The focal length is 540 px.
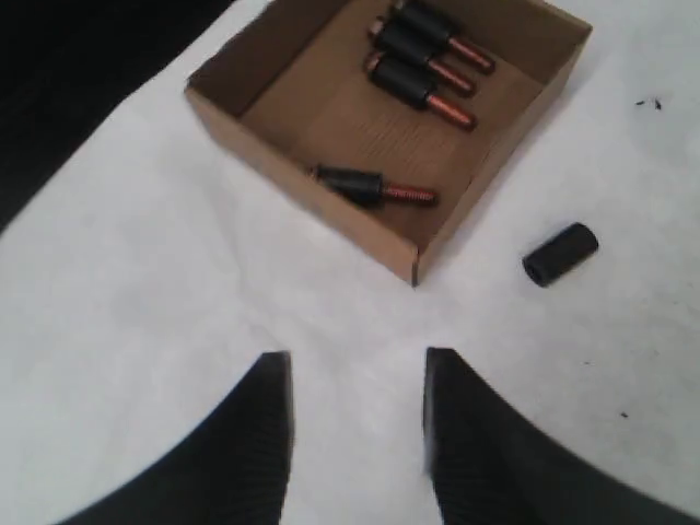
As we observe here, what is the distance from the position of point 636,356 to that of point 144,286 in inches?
10.10

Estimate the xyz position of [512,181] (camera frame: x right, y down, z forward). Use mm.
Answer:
(88, -32, 293)

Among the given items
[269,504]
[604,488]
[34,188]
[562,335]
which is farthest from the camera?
[34,188]

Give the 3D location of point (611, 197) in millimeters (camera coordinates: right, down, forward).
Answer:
(136, -22, 283)

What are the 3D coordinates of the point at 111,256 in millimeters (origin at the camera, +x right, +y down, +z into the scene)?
(-139, 10, 315)

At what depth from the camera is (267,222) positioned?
30.7 centimetres

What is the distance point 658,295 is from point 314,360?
0.172 m

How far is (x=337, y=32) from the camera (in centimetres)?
34.0

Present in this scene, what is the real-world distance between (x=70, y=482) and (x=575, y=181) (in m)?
0.306

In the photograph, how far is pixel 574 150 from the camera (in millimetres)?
294

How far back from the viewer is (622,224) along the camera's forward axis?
0.909 ft

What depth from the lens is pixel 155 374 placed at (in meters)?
0.290

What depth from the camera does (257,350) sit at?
28.6 cm

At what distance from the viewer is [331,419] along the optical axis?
0.269 meters

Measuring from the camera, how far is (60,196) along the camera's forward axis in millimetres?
333

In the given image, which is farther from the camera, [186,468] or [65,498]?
[65,498]

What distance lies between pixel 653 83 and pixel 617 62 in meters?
0.023

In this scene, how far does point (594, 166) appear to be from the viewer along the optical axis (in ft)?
0.950

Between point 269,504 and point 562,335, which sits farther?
point 562,335

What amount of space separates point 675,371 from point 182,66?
1.075 feet

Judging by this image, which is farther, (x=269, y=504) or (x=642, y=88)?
(x=642, y=88)

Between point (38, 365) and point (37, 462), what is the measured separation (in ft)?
0.165

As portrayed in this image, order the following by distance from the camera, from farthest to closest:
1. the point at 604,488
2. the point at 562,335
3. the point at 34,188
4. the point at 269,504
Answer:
the point at 34,188 → the point at 562,335 → the point at 269,504 → the point at 604,488
